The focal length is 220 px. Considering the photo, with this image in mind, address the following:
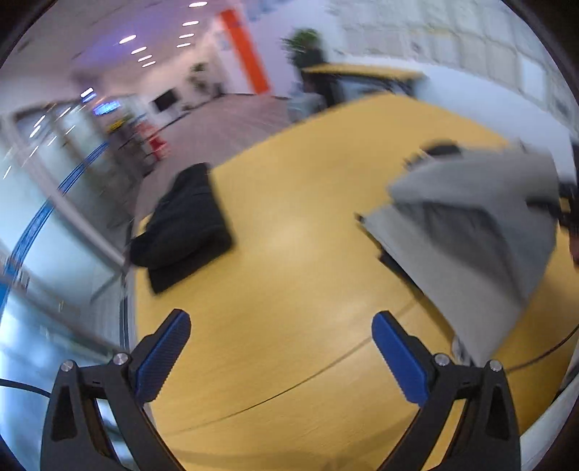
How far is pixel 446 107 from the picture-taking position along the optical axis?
4.084ft

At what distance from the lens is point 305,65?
2175 millimetres

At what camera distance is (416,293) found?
1.073 feet

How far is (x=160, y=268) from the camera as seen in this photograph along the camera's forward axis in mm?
532

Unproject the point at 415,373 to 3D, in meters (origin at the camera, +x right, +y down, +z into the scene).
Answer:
(0.050, 0.047, 0.063)

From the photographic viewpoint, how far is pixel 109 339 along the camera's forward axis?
1475mm

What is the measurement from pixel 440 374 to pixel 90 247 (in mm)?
2590

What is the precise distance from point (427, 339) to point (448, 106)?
2072mm

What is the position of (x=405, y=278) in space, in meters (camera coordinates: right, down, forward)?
(0.220, 0.052, 0.351)

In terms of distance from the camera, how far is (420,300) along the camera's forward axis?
1.043 ft

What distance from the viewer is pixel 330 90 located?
87.55 inches

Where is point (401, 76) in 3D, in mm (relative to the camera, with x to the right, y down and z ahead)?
(1007, -1430, 1242)

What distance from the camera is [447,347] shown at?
25.1 centimetres

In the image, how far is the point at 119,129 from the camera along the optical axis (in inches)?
123.36

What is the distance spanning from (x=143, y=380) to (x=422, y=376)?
10.0cm
